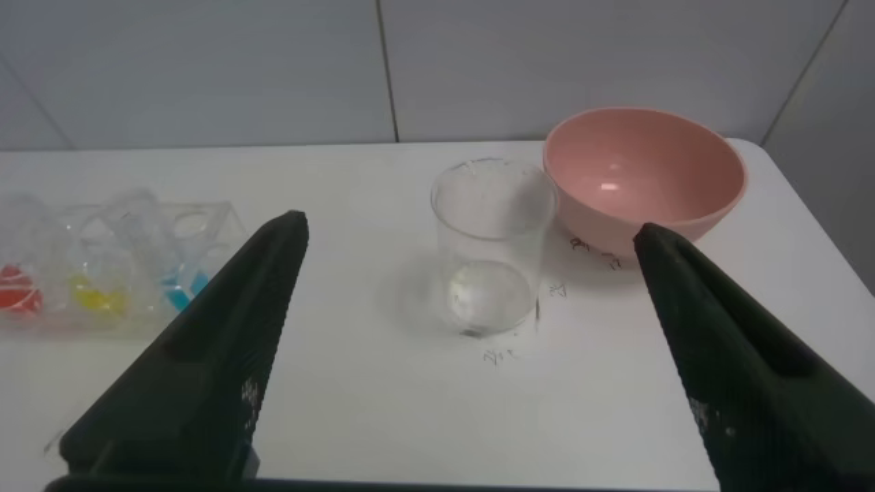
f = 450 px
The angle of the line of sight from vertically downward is 42°.
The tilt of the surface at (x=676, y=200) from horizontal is 38°.
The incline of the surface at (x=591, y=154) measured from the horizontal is 47°.
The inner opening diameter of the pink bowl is 14cm.
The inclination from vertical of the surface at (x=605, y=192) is 62°.
